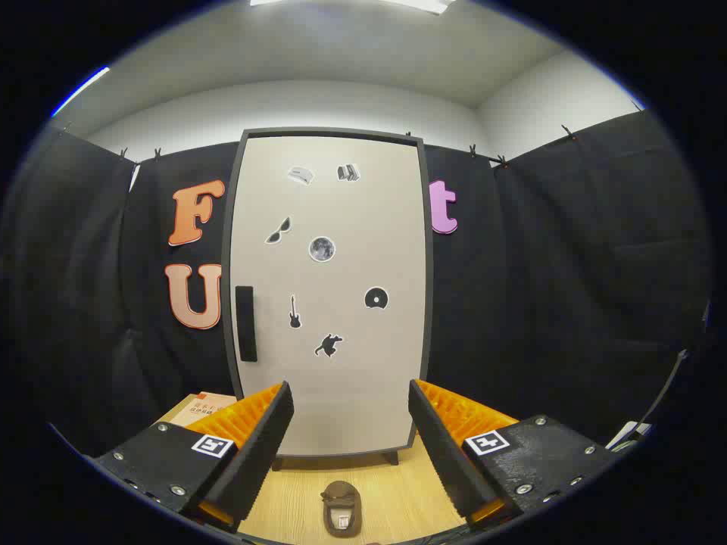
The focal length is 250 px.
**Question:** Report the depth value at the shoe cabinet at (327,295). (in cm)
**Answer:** 40.8cm

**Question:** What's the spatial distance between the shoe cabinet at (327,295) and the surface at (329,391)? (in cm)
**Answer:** 20.5cm

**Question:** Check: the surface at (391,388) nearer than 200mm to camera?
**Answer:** no

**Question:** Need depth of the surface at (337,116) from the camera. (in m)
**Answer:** 1.113m

